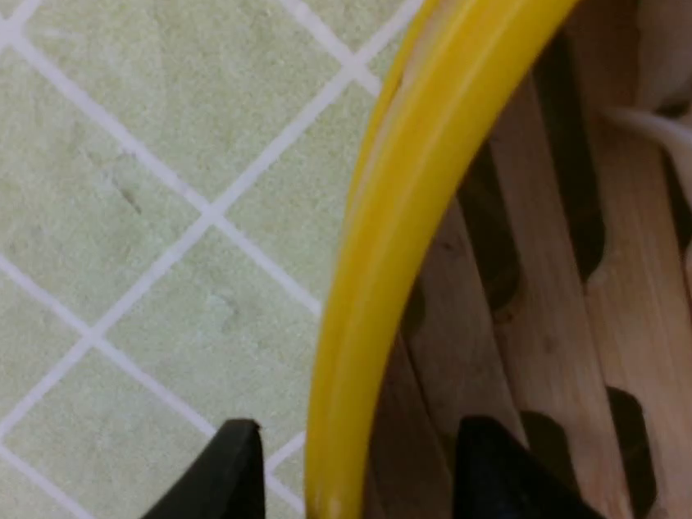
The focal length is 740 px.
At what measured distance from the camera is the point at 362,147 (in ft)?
0.460

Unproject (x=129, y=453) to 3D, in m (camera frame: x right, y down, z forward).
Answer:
(-0.051, 0.045, 0.171)

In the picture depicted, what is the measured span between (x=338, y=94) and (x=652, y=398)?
0.251 feet

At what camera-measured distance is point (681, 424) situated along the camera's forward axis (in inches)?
5.25

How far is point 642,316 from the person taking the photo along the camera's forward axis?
0.409 feet

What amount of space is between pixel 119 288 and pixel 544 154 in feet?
0.292

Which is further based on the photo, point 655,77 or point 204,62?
point 204,62

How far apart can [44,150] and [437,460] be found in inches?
3.73

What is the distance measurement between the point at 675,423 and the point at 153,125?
108 millimetres

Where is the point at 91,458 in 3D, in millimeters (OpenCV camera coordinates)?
(-60, 47, 173)

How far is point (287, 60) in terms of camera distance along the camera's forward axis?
13.2 centimetres

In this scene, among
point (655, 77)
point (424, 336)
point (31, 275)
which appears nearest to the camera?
point (655, 77)

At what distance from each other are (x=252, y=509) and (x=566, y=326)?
0.196 feet

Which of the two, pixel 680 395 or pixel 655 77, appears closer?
pixel 655 77

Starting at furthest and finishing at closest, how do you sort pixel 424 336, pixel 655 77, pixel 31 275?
1. pixel 31 275
2. pixel 424 336
3. pixel 655 77

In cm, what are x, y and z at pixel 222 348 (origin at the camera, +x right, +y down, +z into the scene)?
(-2.6, 1.9, 15.8)

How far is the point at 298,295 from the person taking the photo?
0.152 m

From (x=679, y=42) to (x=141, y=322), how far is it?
0.112 m

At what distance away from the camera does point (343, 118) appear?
0.447 feet

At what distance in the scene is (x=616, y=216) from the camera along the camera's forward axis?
0.118 metres

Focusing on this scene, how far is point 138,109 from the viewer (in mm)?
137

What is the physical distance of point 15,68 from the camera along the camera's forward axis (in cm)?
13.5
